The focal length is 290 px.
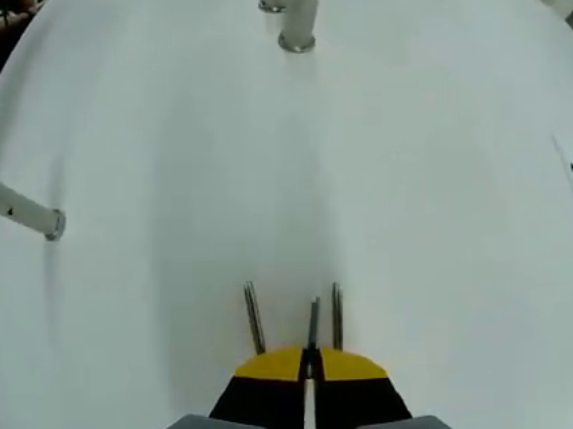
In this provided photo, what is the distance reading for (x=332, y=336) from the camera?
4.81 inches

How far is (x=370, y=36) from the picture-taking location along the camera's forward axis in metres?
0.18

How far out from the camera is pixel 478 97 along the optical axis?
0.579ft

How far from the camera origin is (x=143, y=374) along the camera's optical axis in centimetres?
11.0

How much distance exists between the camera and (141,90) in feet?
0.51

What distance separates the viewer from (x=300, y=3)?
0.14 metres

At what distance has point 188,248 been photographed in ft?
0.43

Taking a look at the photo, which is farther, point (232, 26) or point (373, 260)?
point (232, 26)

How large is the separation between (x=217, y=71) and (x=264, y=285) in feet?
0.43

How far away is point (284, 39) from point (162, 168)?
117mm

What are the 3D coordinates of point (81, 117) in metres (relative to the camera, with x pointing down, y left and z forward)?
(-0.066, 0.138, 0.149)

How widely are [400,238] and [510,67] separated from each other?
248 mm

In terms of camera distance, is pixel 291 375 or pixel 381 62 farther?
pixel 381 62

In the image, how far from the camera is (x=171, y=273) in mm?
126

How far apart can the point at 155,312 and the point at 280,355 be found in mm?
64

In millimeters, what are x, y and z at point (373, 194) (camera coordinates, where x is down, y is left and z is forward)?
(-11, -45, 144)

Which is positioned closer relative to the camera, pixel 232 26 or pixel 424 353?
pixel 424 353

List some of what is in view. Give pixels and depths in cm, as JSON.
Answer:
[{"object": "table", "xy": [455, 163], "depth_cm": 15.5}]
